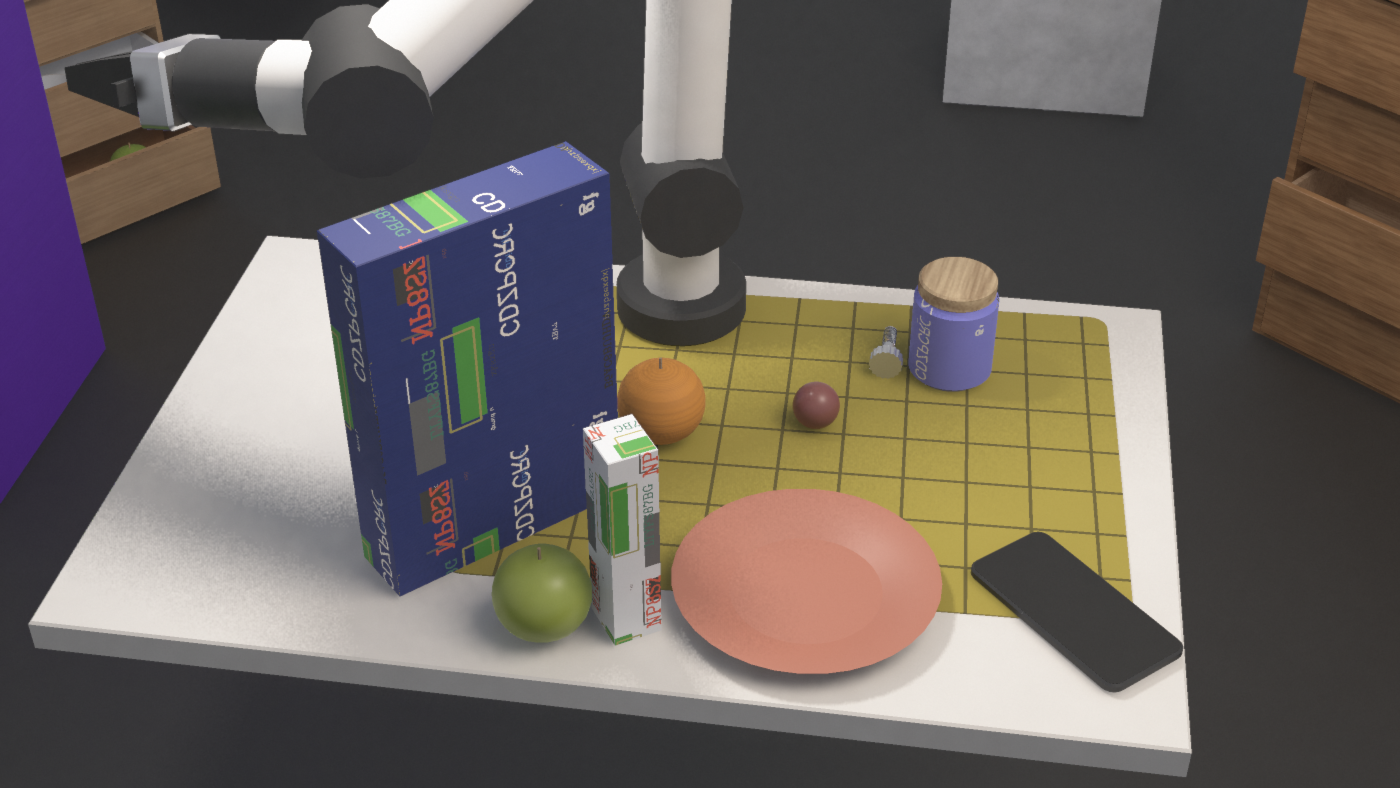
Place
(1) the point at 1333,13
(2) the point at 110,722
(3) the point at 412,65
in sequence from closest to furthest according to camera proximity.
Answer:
(3) the point at 412,65 → (2) the point at 110,722 → (1) the point at 1333,13

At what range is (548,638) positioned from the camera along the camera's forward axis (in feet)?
4.521

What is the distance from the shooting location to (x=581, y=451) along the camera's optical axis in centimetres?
148.2

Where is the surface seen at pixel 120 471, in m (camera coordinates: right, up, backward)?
(-0.810, -0.108, -2.659)

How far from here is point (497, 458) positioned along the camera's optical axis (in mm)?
1430

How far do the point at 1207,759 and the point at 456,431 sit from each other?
47.87 inches

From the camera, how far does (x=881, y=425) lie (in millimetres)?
1607

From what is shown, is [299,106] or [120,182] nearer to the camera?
[299,106]

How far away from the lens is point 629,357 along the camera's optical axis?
1684mm

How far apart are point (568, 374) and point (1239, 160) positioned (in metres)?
2.204

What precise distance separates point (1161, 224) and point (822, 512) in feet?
6.025

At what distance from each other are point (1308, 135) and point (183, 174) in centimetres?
179.3

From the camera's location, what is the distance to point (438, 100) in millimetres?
3508

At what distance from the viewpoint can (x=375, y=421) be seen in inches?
52.72

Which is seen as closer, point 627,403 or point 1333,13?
point 627,403

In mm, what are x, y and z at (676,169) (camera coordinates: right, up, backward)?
(-20, 188, -1596)

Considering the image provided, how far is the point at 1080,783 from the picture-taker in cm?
220.7
